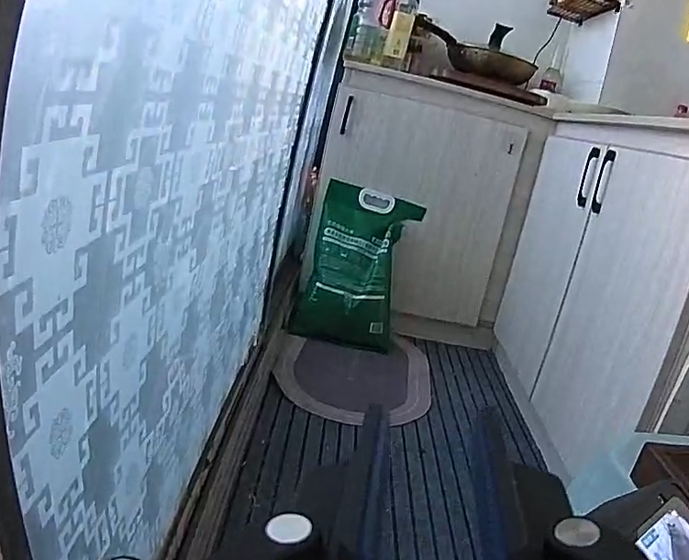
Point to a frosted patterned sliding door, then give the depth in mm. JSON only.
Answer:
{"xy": [178, 113], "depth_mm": 378}

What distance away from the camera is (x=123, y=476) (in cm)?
39.7

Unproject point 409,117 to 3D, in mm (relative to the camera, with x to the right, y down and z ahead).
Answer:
(168, -438, 1465)

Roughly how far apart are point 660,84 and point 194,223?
146.9 centimetres

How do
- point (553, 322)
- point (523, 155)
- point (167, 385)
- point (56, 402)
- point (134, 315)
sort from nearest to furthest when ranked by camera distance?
point (56, 402) → point (134, 315) → point (167, 385) → point (553, 322) → point (523, 155)

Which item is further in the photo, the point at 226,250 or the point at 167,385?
the point at 226,250

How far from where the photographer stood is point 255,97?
609 mm

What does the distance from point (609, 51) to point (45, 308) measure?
1.601m

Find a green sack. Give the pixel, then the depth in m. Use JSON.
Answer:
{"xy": [357, 269], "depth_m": 1.478}

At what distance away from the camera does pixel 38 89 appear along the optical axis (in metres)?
0.195

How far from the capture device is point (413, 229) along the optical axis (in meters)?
1.555

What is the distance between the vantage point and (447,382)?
1.401 metres

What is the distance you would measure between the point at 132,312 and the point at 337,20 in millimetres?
1290

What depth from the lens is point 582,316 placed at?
1030 millimetres

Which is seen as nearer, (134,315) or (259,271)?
(134,315)

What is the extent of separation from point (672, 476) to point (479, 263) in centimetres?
132.2

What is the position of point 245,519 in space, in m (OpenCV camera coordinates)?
(-0.161, 0.362, 0.801)

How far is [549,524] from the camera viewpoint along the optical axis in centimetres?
7.9

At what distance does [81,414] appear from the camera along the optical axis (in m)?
0.306
